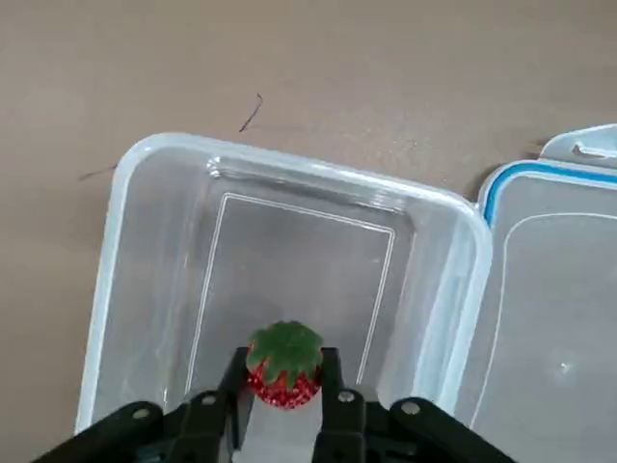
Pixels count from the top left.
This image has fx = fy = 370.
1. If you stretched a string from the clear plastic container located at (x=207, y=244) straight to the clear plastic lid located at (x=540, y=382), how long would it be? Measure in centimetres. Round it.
18
